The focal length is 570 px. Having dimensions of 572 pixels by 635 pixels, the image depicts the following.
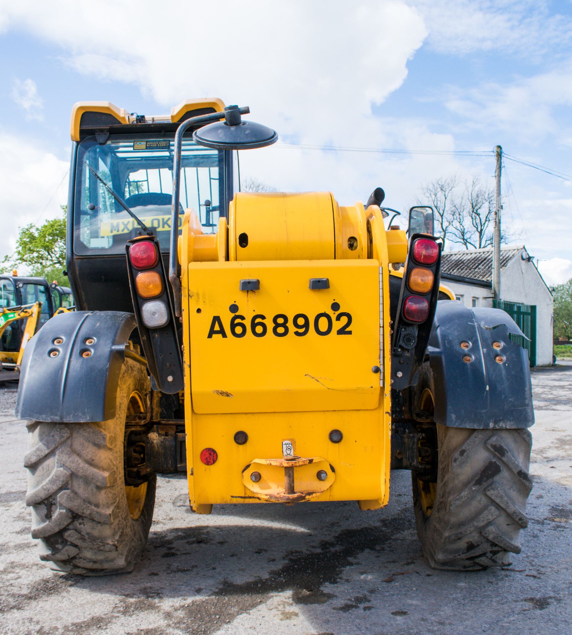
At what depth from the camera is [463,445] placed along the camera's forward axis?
2.89m

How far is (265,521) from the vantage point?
4105mm

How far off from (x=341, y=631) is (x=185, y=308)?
1.61m

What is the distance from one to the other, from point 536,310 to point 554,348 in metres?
18.4

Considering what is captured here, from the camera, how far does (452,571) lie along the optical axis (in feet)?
10.3

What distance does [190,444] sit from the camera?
269 cm

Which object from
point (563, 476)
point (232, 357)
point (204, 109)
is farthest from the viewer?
point (563, 476)

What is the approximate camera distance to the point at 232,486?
2.71 metres

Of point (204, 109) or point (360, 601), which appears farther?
point (204, 109)

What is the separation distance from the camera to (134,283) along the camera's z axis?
275 centimetres

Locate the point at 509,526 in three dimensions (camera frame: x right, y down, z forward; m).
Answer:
(1.14, 1.07, 2.91)

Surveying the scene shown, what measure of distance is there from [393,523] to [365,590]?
1141 millimetres

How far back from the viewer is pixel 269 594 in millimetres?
2887

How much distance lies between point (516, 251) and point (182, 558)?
27151 millimetres

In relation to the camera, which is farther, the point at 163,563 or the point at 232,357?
the point at 163,563

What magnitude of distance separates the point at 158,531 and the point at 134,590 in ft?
2.96

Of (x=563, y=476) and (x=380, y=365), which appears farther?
(x=563, y=476)

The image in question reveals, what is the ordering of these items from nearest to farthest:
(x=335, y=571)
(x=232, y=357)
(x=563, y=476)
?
(x=232, y=357) → (x=335, y=571) → (x=563, y=476)

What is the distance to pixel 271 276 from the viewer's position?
8.61ft

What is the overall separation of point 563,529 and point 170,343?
119 inches

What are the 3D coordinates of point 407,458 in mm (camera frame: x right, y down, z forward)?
(672, 780, 3154)

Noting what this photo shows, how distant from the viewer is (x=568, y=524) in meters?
4.02

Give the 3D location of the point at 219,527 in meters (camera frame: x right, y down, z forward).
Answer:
(-0.46, 1.46, 3.96)
